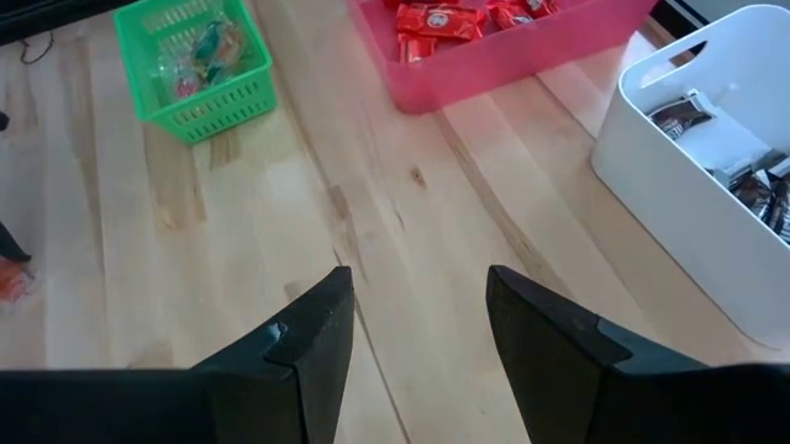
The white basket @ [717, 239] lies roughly 21.5 cm from the fingertips.
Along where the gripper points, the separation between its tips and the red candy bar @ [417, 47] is 30.9 cm.
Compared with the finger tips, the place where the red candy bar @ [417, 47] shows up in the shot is higher.
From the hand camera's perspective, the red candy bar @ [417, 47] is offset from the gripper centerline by 7.4 cm up.
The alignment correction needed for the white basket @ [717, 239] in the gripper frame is 17.7 cm right and 3.6 cm down.
